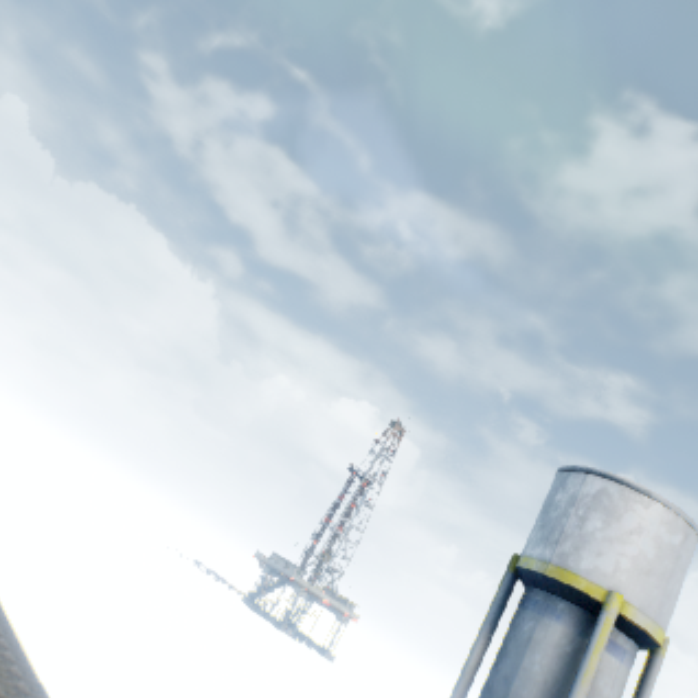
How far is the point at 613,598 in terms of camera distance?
18.5 metres

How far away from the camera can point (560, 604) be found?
63.4ft

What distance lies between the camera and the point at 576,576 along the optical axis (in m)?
19.1

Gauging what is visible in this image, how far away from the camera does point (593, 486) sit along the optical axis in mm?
20131

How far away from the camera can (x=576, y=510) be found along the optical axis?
20.0m

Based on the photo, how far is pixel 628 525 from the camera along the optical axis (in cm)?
1933

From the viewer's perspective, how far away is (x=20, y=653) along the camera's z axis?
73.0 feet

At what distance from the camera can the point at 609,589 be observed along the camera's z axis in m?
18.8

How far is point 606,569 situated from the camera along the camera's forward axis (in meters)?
18.9
